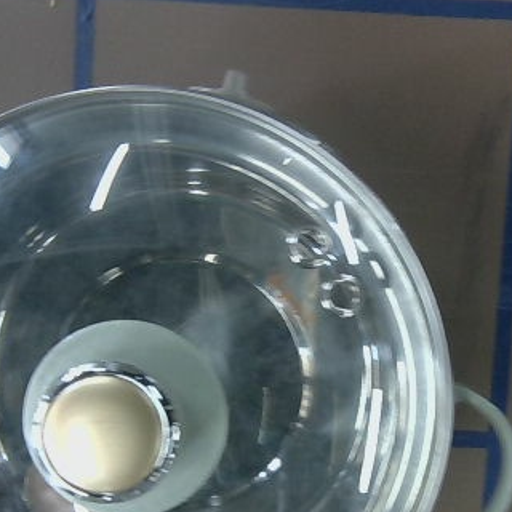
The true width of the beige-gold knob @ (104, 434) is 3.5 centimeters.
